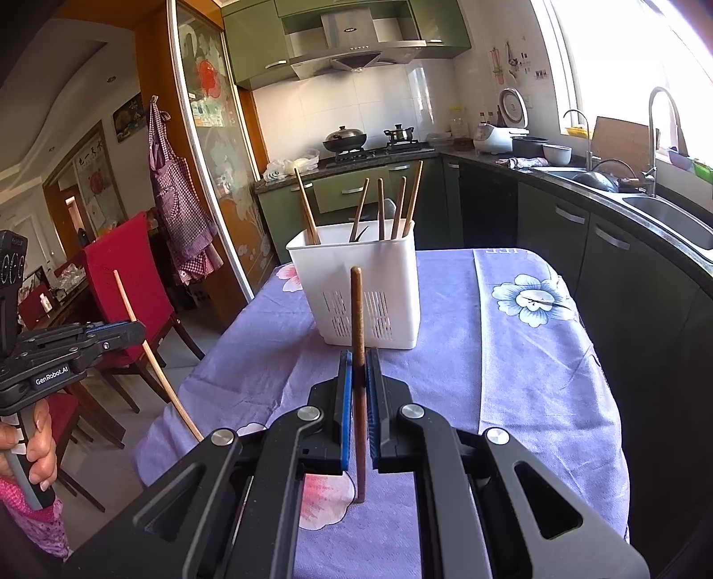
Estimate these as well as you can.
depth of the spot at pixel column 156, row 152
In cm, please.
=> 95.5 centimetres.
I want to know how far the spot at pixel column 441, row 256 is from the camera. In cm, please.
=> 54.2 centimetres.
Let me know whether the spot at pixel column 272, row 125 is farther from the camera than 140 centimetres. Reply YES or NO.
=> YES.
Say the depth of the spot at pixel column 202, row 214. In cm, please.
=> 117.5 centimetres.
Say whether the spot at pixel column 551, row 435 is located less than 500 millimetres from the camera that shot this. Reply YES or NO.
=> YES.
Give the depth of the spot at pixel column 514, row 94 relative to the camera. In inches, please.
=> 40.7 inches.
